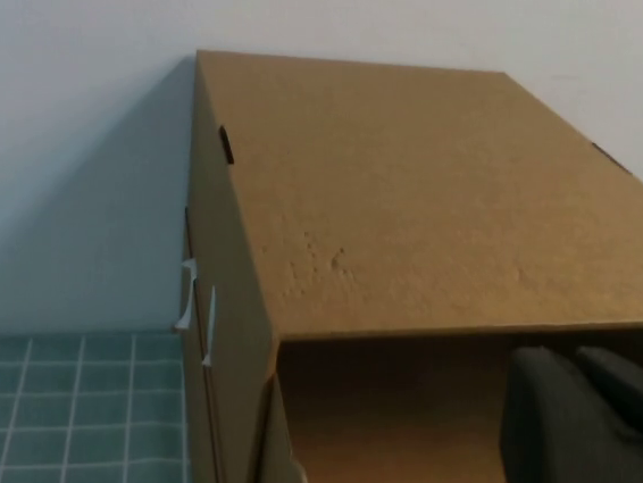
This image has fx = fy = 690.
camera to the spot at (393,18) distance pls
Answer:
62 cm
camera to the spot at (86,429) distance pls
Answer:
60 cm
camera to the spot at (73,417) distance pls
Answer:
61 cm
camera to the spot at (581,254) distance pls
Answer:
39 cm
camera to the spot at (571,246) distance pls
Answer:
39 cm
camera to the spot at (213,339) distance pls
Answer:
45 cm
